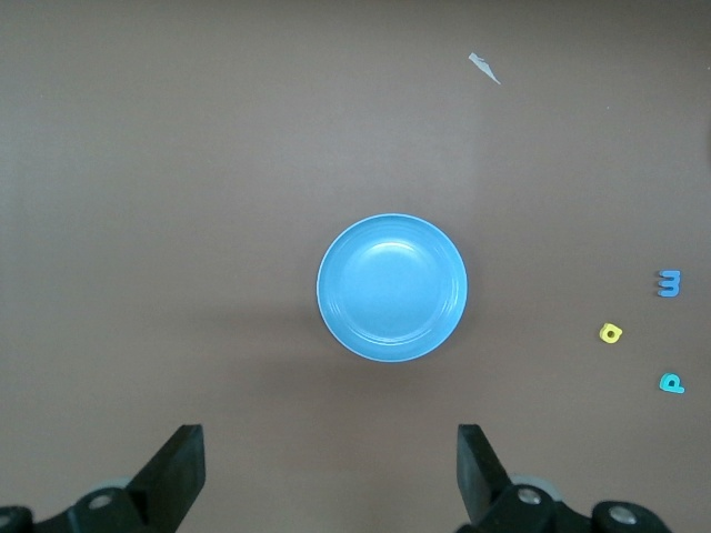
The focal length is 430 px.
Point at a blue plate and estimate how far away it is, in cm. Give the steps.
Position in the image: (391, 283)
Endpoints: (339, 340), (444, 234)
Size in pixels = sqrt((444 - 339)^2 + (340 - 234)^2) = 149 px
Physical size ≈ 19.6 cm
Distance = focal length * physical size / size in pixels = 430 * 19.6 / 149 = 56.6 cm
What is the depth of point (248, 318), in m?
0.591
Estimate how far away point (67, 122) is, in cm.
56.1
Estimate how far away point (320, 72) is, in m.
0.557
